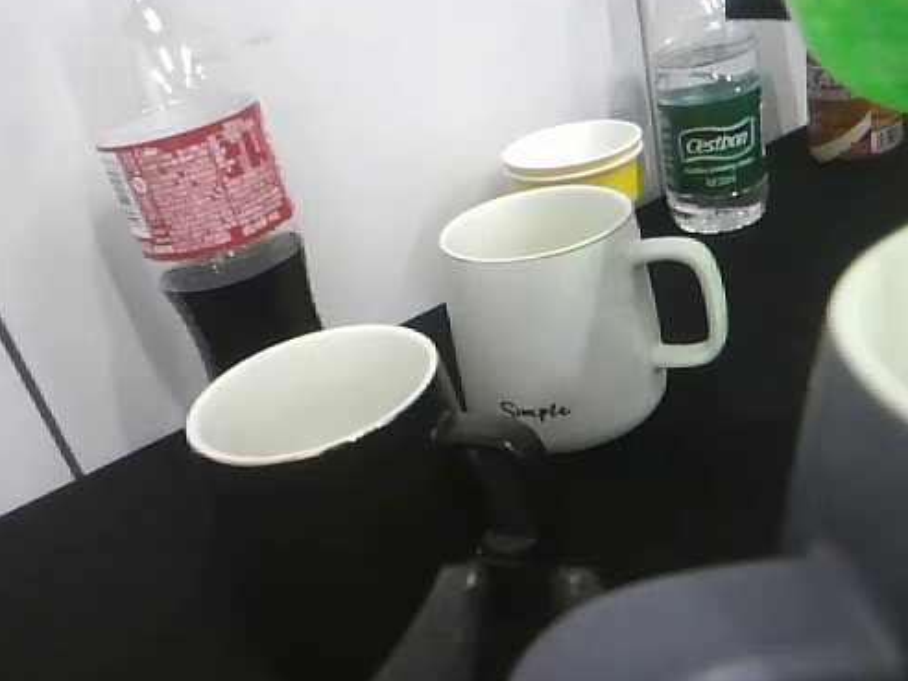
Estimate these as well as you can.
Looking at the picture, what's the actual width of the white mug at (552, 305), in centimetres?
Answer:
10.9
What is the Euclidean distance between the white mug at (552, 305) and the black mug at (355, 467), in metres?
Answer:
0.119
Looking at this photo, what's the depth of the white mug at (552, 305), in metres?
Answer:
0.344
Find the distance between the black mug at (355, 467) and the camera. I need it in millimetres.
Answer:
258
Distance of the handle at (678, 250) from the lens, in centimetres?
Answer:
34.6
